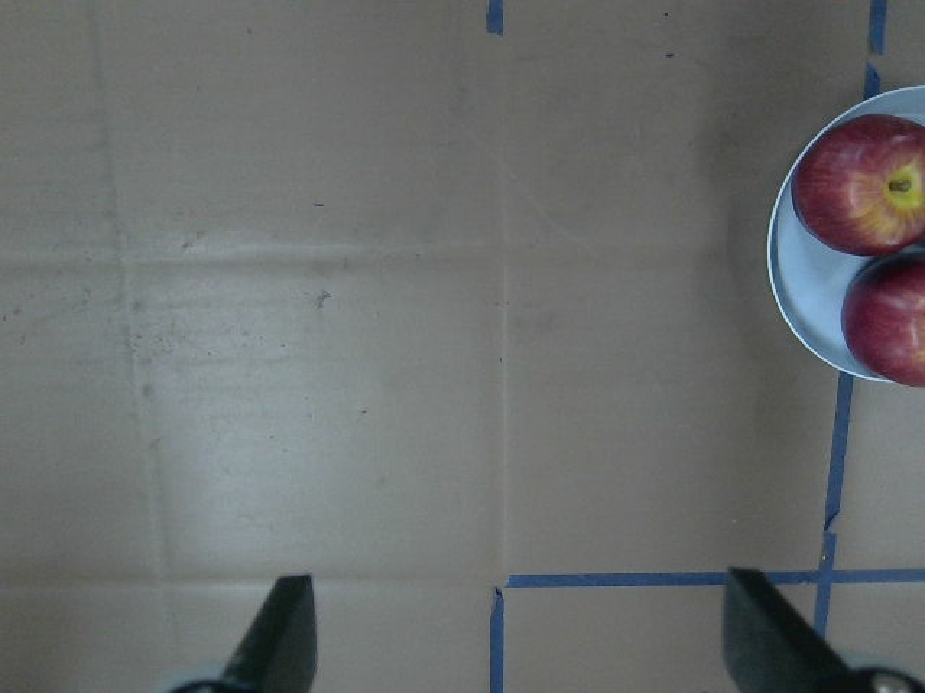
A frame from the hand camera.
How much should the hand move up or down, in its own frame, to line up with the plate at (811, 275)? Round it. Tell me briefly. Move 8 cm up.
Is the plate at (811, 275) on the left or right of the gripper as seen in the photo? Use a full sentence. Relative to my fingers, the plate at (811, 275) is on my right.
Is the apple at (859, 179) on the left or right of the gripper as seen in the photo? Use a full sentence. Relative to my fingers, the apple at (859, 179) is on my right.
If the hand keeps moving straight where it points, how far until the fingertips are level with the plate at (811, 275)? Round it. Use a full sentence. The gripper's remaining advance to be level with the plate at (811, 275) is 29 cm.
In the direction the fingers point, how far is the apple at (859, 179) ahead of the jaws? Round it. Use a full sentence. Counting only the direction the gripper points, the apple at (859, 179) is ahead of the jaw tips by 22 cm.
